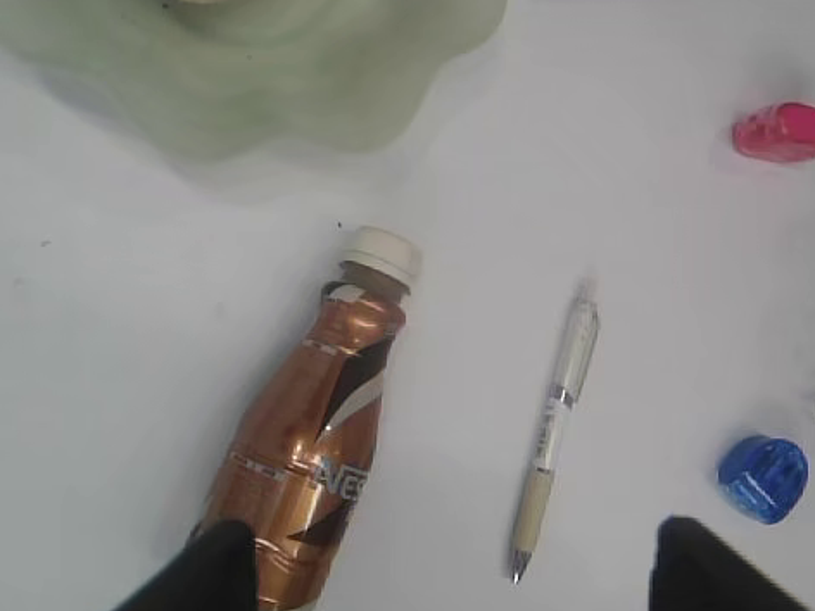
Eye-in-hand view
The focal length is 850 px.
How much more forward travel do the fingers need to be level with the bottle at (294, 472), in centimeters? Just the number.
18.7
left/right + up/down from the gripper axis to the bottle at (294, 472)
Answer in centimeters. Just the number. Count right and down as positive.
-5.9, 8.6
